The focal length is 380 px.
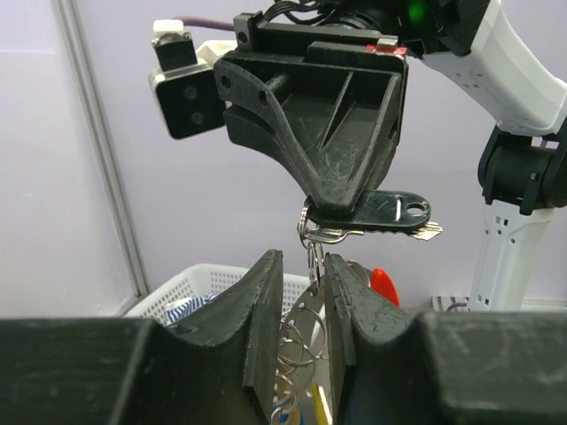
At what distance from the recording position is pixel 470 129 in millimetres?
697

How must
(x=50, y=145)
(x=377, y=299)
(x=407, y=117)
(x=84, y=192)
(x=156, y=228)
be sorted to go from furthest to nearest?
(x=156, y=228) → (x=84, y=192) → (x=50, y=145) → (x=407, y=117) → (x=377, y=299)

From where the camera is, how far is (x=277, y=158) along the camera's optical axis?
20.2 cm

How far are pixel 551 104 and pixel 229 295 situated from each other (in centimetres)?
41.2

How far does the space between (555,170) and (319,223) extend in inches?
14.24

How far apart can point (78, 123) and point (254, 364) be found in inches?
35.83

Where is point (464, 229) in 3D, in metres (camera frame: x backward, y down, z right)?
(-0.768, 0.036, 0.375)

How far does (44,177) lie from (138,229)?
0.255 m

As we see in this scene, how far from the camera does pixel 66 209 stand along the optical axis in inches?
32.03

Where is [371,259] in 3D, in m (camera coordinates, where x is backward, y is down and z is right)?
(-0.841, 0.106, 0.197)

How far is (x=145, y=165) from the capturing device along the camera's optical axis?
89.7 cm

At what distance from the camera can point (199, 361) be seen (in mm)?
47

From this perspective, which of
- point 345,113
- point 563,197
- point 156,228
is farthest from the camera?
point 156,228

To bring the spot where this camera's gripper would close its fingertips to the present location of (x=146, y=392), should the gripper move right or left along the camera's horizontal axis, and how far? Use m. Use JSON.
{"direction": "left", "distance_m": 0.019}

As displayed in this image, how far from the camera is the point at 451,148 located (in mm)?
717

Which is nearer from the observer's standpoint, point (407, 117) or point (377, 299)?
point (377, 299)

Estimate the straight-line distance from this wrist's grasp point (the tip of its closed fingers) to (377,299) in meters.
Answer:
0.059

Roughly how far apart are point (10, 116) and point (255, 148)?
67.7cm

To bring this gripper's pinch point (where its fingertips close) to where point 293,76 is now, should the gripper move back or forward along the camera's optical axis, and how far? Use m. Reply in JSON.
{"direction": "forward", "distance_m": 0.045}

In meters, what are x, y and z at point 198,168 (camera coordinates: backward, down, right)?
(-0.868, -0.098, -0.189)

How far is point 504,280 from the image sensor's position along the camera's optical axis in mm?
445

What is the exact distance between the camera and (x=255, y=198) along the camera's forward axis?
85.9 centimetres

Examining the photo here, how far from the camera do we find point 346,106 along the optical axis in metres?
0.180

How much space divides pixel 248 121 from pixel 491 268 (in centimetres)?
38.7

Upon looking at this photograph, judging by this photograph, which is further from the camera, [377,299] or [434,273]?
[434,273]

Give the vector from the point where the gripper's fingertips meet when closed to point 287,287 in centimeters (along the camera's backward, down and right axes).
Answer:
(-63.9, 13.5, 0.2)

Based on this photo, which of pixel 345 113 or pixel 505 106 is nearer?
pixel 345 113
